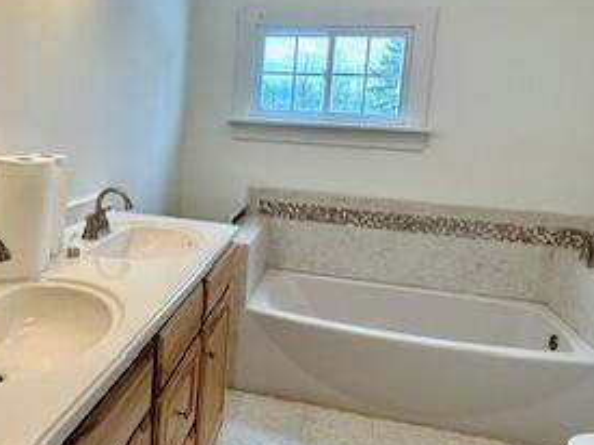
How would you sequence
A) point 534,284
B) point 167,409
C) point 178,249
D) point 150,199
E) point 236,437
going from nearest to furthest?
point 167,409, point 178,249, point 236,437, point 150,199, point 534,284

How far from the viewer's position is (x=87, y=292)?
1.23 m

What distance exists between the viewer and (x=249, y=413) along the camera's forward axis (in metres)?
2.43

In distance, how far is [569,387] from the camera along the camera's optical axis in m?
2.56

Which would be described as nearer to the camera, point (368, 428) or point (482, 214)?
point (368, 428)

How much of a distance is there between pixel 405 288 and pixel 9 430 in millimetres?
2636

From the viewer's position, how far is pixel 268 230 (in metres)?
3.15

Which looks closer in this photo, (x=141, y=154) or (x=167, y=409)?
(x=167, y=409)

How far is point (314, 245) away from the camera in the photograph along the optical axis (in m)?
3.18

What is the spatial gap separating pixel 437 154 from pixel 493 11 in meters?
0.74

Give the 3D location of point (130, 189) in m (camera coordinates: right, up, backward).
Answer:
(-0.75, 0.15, -2.38)

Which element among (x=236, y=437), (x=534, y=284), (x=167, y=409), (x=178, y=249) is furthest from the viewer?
(x=534, y=284)

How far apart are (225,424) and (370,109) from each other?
1756mm

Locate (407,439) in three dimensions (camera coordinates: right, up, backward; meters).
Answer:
(0.39, -0.85, -2.47)

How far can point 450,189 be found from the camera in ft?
10.3

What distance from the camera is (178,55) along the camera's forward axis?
285 cm

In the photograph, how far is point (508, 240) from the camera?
3136 mm

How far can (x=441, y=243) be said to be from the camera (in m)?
3.15

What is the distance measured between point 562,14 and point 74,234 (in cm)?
254

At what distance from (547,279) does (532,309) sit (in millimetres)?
182

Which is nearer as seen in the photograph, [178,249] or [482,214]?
[178,249]

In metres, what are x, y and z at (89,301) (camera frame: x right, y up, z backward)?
(-0.48, -0.18, -1.22)

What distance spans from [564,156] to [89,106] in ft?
7.63
